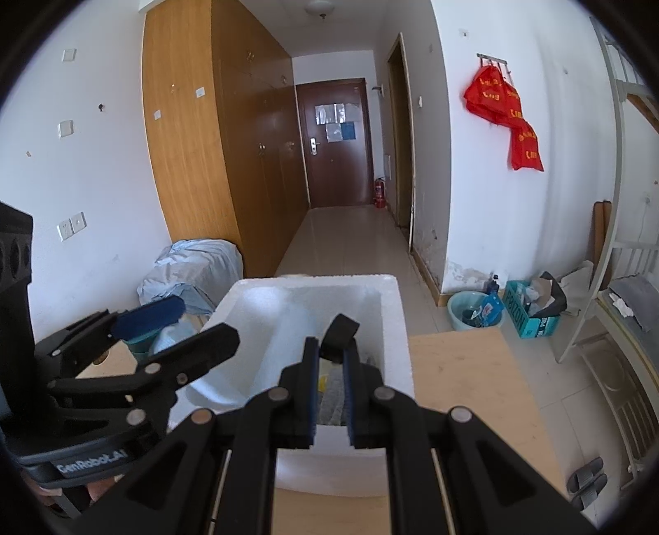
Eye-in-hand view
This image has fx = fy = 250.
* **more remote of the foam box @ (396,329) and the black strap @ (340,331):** the foam box
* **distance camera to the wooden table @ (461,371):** 31.0 cm
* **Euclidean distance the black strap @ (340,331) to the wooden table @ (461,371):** 28.8 cm
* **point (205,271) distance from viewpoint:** 124.6 cm
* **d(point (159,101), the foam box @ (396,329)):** 183.8 cm
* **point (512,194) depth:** 111.6 cm
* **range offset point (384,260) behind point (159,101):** 117.0 cm
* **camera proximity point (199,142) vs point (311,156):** point (199,142)
